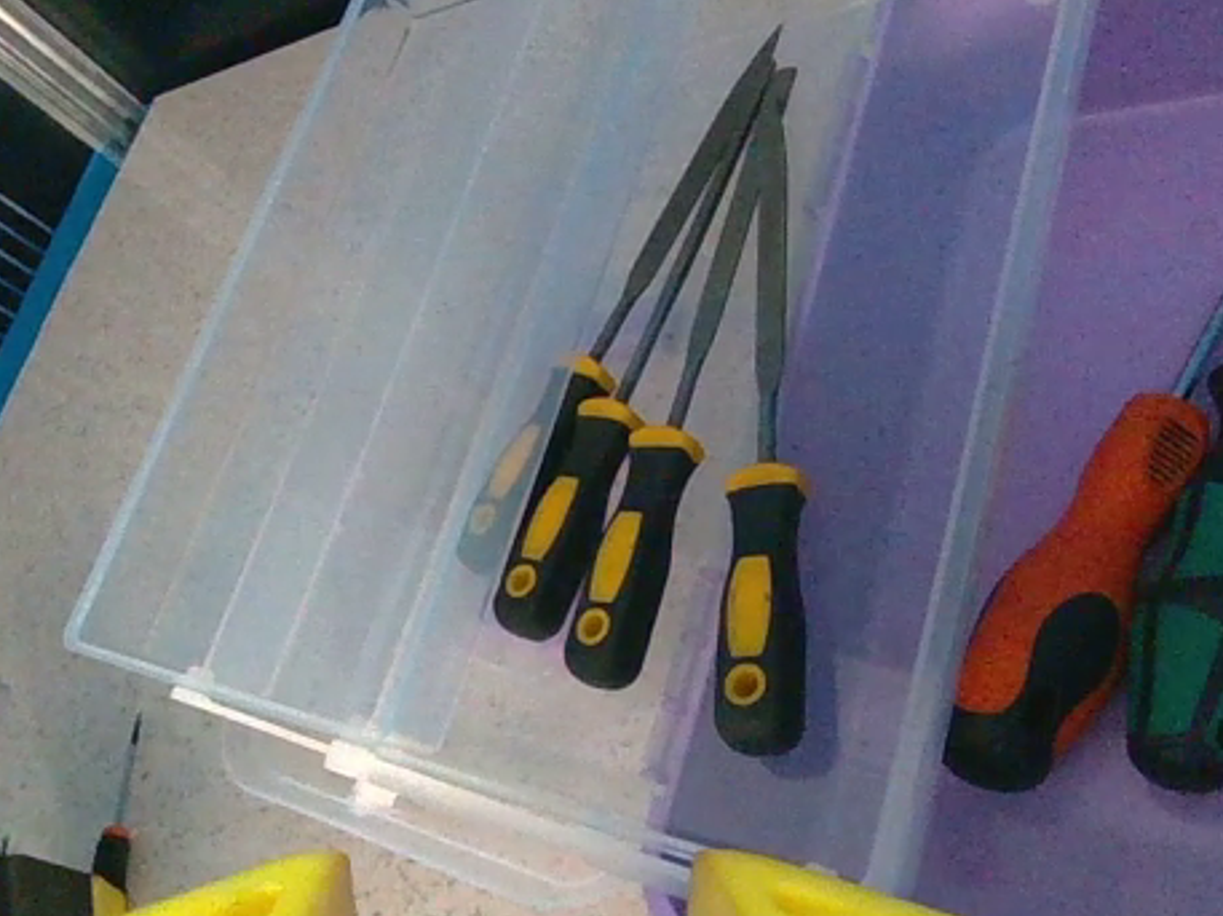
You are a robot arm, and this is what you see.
the orange-handled seen at (1045, 660) / the green-handled seen at (1216, 633) distance ... 0.032 m
distance camera to the green-handled seen at (1216, 633) ... 0.209 m
object length the orange-handled ... 0.100 m
the orange-handled observed depth ... 0.225 m
